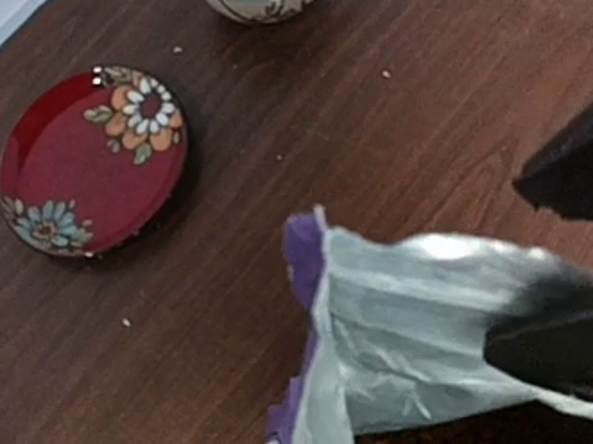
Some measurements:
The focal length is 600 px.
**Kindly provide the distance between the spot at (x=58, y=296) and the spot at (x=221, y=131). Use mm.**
173 mm

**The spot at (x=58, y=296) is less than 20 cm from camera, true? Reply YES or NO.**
NO

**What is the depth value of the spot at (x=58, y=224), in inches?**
16.7 in

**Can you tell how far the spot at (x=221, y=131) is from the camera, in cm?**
45.0 cm

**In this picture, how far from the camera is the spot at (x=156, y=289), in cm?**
41.1 cm

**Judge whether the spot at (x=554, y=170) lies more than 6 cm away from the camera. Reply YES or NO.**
YES

